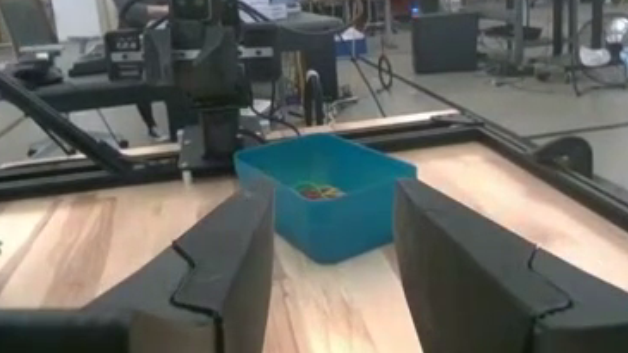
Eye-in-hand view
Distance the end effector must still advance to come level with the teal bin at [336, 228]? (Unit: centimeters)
34.2 cm

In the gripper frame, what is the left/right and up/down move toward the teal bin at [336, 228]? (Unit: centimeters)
right: 3.7 cm and down: 23.2 cm

